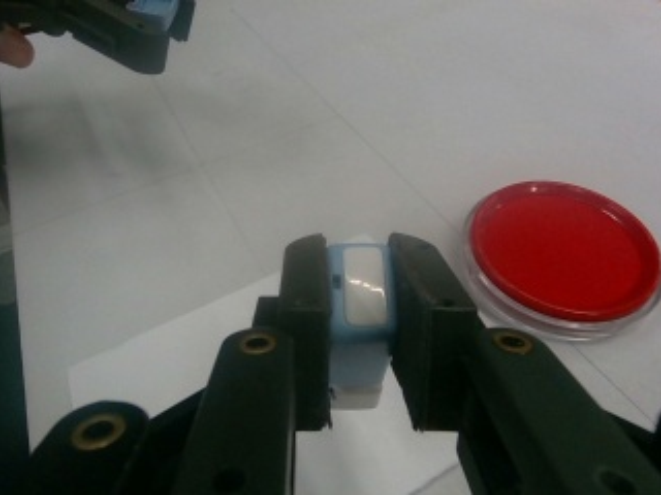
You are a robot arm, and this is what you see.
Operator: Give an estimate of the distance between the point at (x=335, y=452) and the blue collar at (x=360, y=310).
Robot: 3.5 inches
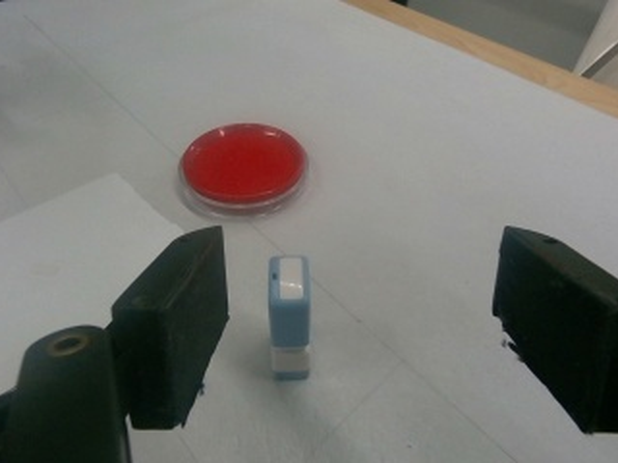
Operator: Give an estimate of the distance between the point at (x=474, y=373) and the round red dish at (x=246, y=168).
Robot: 6.7 inches
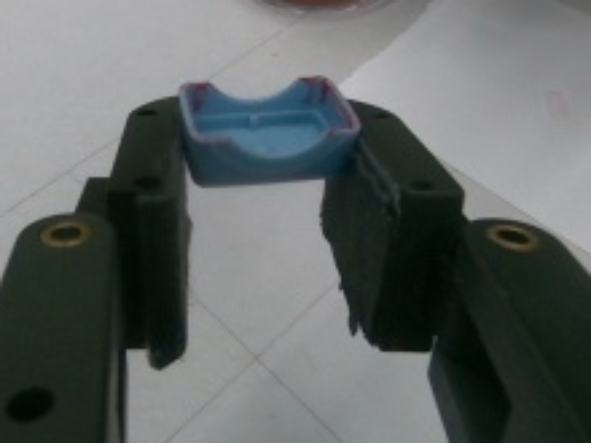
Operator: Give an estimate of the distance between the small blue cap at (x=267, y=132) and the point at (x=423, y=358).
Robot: 3.4 inches
